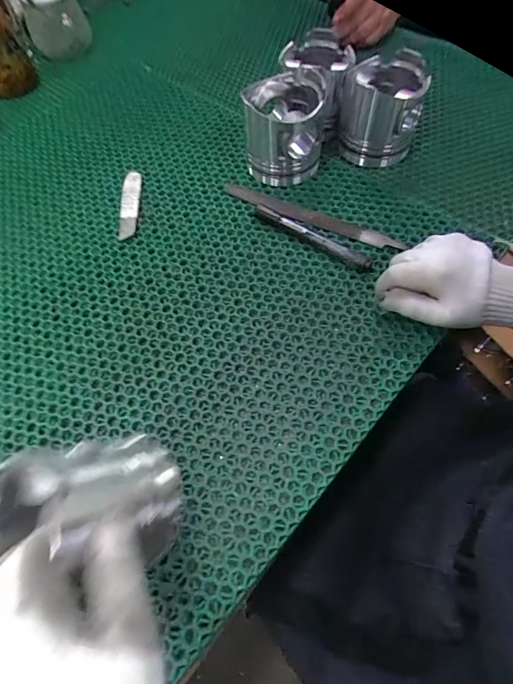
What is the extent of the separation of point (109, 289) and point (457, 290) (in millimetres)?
344

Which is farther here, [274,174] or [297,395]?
[274,174]

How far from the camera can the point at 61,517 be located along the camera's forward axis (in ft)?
0.720

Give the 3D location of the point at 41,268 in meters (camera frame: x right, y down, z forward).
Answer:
(-0.244, -0.083, 0.444)

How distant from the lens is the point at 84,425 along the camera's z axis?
35.4cm

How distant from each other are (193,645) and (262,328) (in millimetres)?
259

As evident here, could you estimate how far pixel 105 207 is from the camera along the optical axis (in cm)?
48.5

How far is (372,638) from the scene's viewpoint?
1.184 feet

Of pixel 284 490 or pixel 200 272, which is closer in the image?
pixel 284 490

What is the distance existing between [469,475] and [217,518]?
0.795 feet

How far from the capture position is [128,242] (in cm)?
45.6

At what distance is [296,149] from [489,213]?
0.232 meters

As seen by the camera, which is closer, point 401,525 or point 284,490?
point 284,490

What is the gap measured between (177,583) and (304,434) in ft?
0.491

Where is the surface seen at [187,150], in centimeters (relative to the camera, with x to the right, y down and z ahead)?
(-9.3, -25.9, 53.0)

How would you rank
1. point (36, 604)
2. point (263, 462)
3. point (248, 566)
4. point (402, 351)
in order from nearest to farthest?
point (36, 604), point (248, 566), point (263, 462), point (402, 351)

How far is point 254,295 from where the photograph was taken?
41.1cm

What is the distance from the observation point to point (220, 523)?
1.023 feet

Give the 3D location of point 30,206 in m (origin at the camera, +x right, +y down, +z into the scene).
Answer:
(-0.284, -0.171, 0.492)

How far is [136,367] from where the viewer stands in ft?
1.246

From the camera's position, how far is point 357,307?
0.396m

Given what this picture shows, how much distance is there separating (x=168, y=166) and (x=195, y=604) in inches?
19.23

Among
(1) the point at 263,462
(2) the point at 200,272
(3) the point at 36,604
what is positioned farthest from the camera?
(2) the point at 200,272
